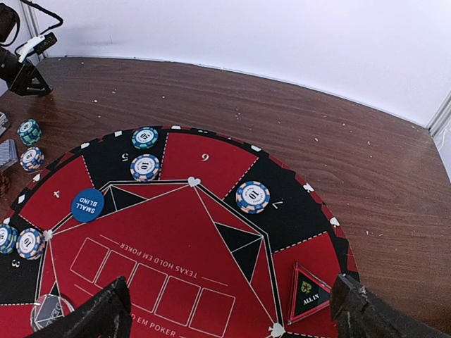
(1) Verify: TCP axis passes within 4 centimetres of the triangle near (235, 239). Return JSON.
Solution: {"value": false}
(2) I need the distance from the fingertips to the blue button. Measure in cm. Return JSON.
Solution: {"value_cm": 25.0}
(3) By how much should the gripper move forward to bring its tips level with the triangle near (235, 239) (cm)? Return JSON.
Solution: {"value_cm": 14.5}
